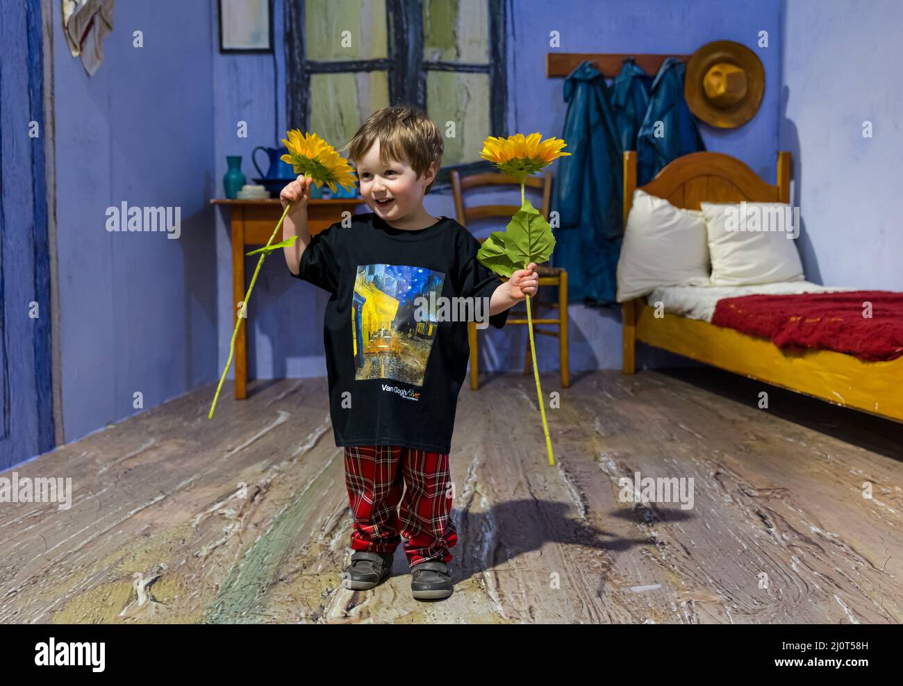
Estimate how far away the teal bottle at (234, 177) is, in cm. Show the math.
Edge pixels: (234, 155), (234, 199)
Real size: about 17.7 cm
Size in pixels = 199 - 155 = 44 px
Focal length: about 780 px
Distance = focal length * real size / size in pixels = 780 * 17.7 / 44 = 313.8 cm
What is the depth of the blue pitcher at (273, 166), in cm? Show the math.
Edge pixels: (254, 148), (295, 178)
Real size: about 20.3 cm
Size in pixels = sqrt((295 - 254)^2 + (178 - 148)^2) = 51 px
Distance = focal length * real size / size in pixels = 780 * 20.3 / 51 = 310.5 cm
